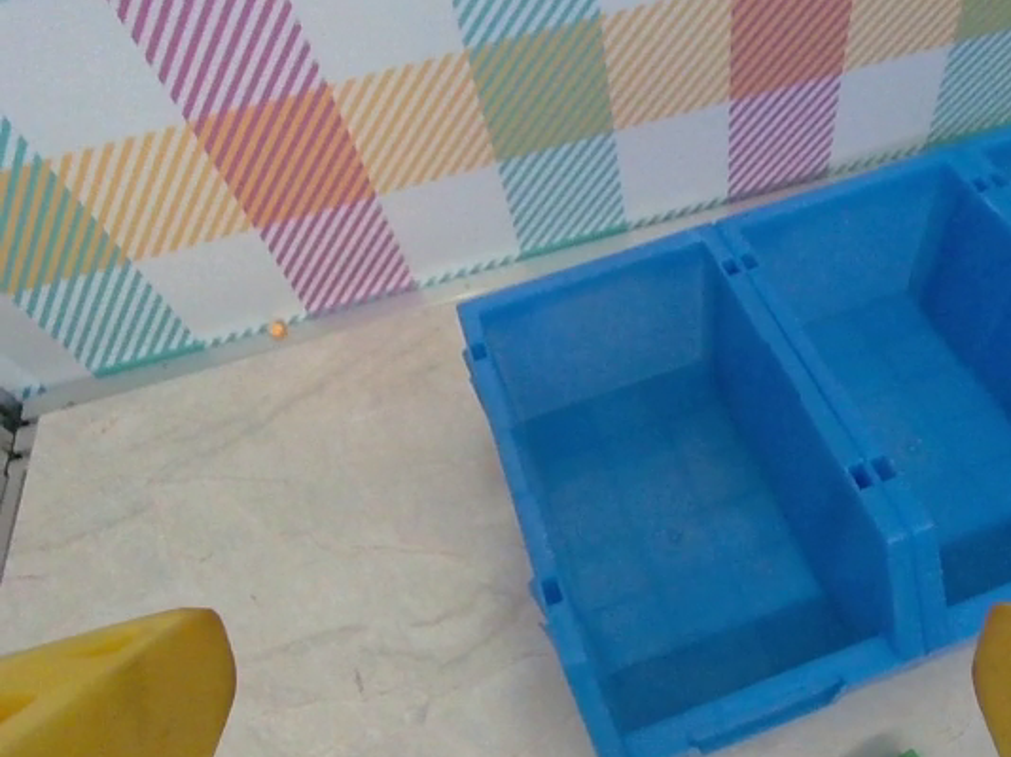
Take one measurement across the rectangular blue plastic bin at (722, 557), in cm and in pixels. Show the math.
Actual size ≈ 15.0 cm
Edges: (529, 548), (845, 430)
Size in pixels = √((845 - 529)² + (548 - 430)²) = 337 px
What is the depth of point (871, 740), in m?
0.358
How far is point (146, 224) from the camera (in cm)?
48.7
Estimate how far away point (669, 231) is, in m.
0.601
